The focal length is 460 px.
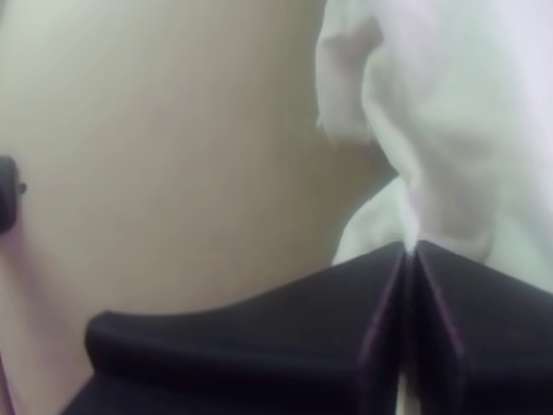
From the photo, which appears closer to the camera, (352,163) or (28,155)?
(352,163)

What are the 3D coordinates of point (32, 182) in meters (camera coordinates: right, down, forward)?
(-0.147, -0.008, 0.245)

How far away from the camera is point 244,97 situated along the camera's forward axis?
21.2cm

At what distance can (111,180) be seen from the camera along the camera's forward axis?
0.226 meters

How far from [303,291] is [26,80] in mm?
278

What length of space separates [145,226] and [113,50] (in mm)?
107

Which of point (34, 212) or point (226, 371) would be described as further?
point (34, 212)

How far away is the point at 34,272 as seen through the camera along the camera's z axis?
23.3cm

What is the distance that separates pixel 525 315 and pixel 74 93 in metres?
0.261

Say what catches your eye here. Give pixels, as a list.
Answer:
- shirt (521, 161)

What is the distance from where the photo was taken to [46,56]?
0.266 metres

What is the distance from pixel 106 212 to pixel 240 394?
19.8 centimetres

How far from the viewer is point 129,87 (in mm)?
235

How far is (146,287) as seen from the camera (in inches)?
8.20

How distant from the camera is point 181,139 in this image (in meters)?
0.218

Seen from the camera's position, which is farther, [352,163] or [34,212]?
[34,212]

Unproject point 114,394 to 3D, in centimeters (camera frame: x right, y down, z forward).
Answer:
(-1.9, 2.1, 4.7)

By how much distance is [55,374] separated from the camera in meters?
0.217
